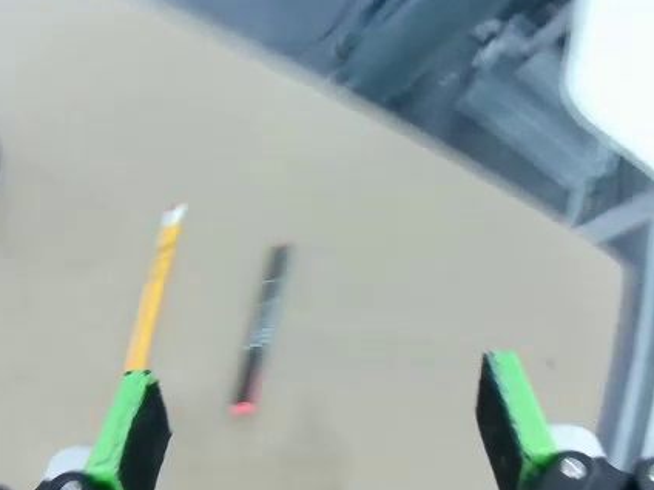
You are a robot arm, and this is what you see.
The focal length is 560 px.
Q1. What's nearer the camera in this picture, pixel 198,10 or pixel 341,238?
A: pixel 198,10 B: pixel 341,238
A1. B

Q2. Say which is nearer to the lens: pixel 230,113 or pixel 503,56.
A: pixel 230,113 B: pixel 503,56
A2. A

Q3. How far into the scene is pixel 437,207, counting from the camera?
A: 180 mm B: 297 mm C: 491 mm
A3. C

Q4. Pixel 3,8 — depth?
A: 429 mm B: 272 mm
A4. A

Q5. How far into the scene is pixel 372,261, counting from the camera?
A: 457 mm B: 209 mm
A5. A

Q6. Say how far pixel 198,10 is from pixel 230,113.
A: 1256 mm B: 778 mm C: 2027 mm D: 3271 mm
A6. A

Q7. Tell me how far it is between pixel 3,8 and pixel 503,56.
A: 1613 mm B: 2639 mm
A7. A

